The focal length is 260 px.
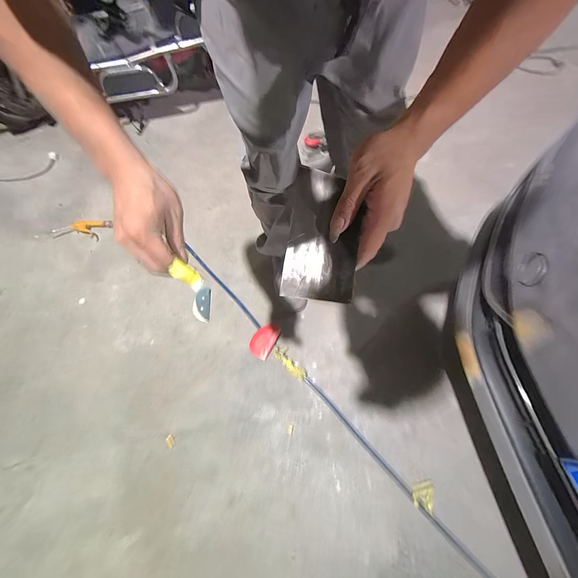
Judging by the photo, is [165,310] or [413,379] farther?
[165,310]

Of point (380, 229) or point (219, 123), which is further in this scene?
point (219, 123)

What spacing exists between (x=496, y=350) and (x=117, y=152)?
714 millimetres

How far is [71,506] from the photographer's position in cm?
67.2

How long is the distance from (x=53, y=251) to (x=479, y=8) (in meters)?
1.36

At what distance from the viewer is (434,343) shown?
821mm

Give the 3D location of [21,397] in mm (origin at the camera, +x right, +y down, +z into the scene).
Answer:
(-810, 329, 796)

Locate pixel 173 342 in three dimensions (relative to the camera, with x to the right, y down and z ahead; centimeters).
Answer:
(-37.6, 17.6, 85.8)

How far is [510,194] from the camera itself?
0.66 meters

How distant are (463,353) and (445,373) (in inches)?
9.83

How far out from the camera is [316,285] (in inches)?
10.79

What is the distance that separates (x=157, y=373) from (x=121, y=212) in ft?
2.19

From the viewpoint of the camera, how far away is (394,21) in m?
0.41

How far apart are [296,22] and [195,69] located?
113.6cm

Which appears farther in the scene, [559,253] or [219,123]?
[219,123]

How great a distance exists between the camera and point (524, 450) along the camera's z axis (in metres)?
0.48

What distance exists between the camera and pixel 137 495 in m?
0.68

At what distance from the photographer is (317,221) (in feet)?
0.91

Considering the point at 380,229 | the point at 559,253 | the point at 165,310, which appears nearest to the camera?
the point at 380,229

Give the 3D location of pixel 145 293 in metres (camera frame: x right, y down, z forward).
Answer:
(-0.513, 0.018, 0.939)

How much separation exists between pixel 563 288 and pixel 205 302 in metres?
0.86

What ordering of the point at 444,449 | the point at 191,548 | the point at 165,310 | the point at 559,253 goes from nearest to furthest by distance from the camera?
1. the point at 559,253
2. the point at 191,548
3. the point at 444,449
4. the point at 165,310

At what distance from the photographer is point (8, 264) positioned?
100.3cm
